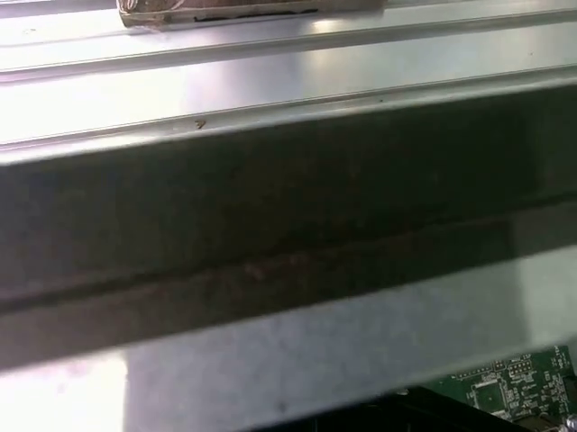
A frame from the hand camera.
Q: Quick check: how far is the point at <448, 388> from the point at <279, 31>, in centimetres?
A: It's about 21.5 centimetres.
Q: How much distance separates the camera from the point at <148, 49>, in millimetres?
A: Estimated at 195 millimetres.
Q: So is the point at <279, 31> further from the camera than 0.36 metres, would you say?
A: nope
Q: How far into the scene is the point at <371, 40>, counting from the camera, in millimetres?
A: Depth: 213 millimetres.
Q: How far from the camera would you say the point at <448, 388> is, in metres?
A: Close to 0.178 metres.
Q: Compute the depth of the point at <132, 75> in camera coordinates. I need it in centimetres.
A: Around 19.3 centimetres.
